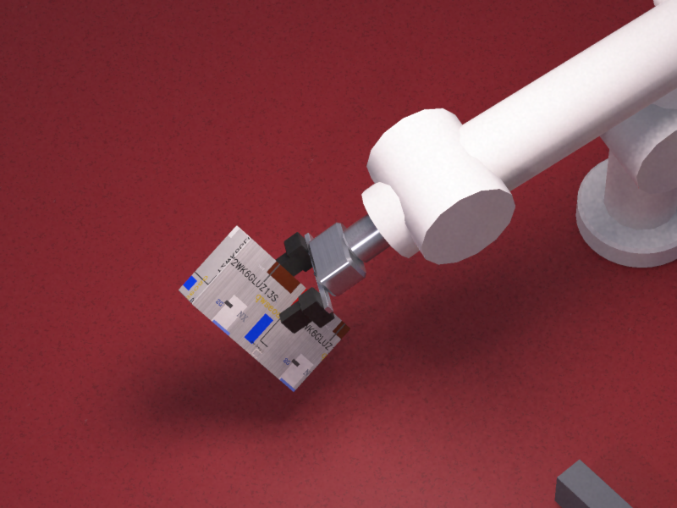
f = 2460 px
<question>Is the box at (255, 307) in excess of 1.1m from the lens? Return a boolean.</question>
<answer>True</answer>
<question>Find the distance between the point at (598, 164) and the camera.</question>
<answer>About 2.82m from the camera.</answer>
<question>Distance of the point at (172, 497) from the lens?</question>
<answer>I'd say 2.62m.</answer>
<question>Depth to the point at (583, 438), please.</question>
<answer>It's 2.65m away.</answer>
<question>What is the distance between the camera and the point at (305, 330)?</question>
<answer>I'd estimate 2.60m.</answer>
